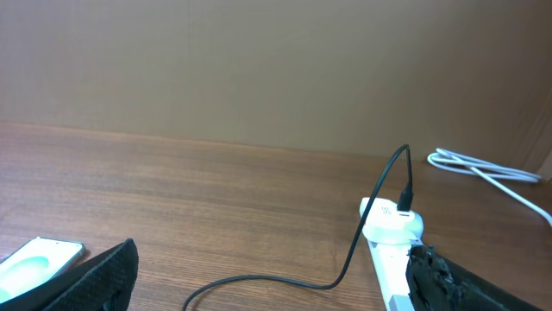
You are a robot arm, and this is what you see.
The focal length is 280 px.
planar gripper move to the phone: 25.5 centimetres to the left and 16.1 centimetres down
end effector to the phone axial: 15.8 centimetres
